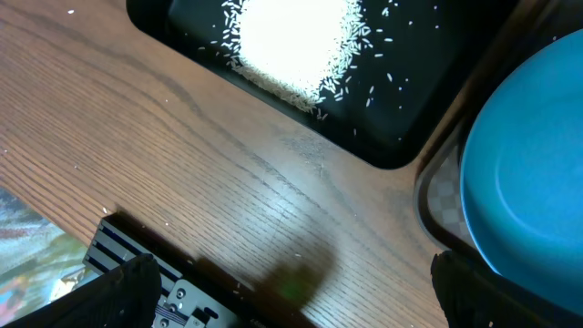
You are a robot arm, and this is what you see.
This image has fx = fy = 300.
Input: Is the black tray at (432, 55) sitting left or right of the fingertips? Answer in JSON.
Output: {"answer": "right"}
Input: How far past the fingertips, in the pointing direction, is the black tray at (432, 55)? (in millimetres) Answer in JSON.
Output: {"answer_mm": 185}
